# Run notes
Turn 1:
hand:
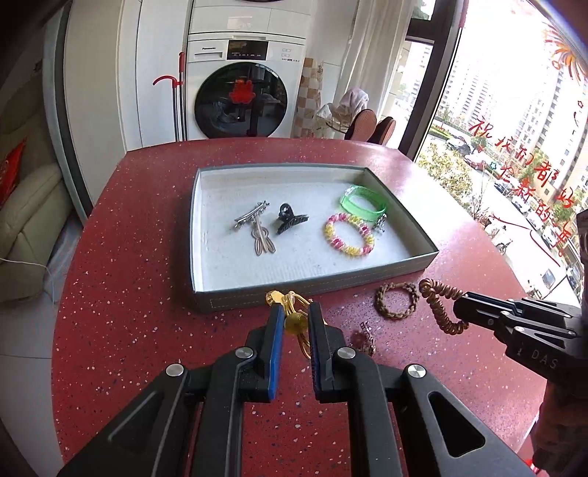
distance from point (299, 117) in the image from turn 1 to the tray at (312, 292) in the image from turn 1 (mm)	1292
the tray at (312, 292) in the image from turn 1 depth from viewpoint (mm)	220
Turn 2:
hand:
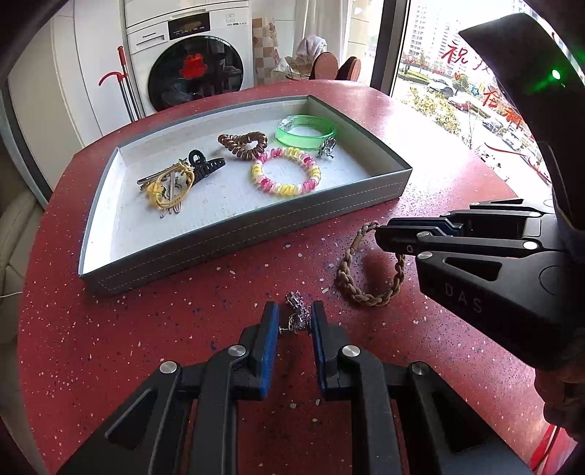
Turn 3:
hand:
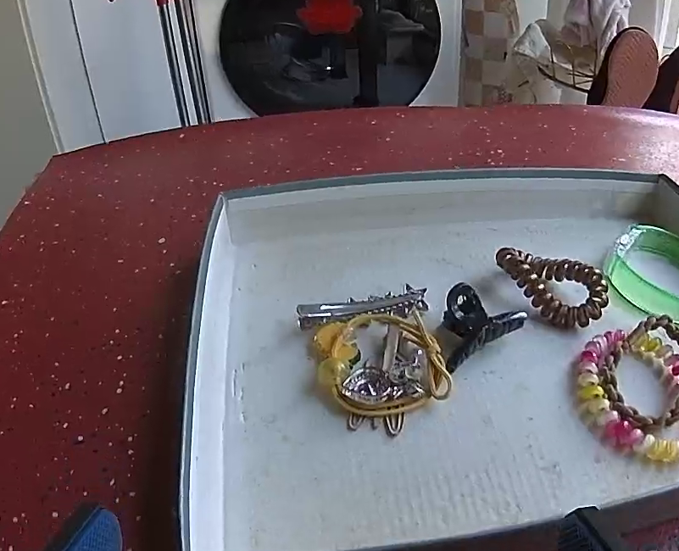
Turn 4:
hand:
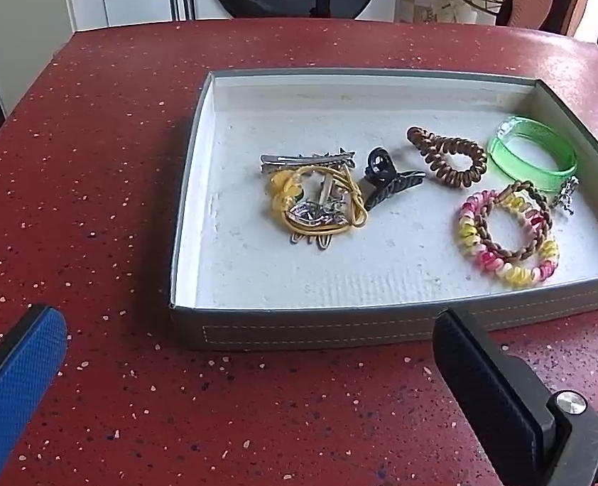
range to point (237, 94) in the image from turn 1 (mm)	915
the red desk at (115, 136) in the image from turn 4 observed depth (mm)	309
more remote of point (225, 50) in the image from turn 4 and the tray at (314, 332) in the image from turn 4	point (225, 50) in the image from turn 4
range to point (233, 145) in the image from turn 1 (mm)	440
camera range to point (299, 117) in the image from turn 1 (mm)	1196
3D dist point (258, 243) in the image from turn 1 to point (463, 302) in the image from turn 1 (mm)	216
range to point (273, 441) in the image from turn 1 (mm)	129
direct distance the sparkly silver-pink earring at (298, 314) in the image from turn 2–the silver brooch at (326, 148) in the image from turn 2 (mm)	176
